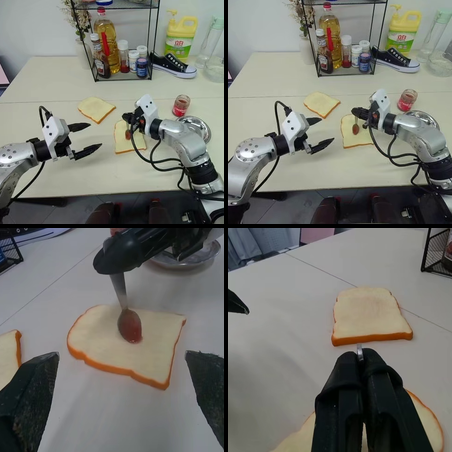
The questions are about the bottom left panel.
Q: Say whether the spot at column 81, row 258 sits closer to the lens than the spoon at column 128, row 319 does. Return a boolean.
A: false
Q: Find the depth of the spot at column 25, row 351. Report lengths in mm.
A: 254
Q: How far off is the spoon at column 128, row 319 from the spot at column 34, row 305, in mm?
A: 189
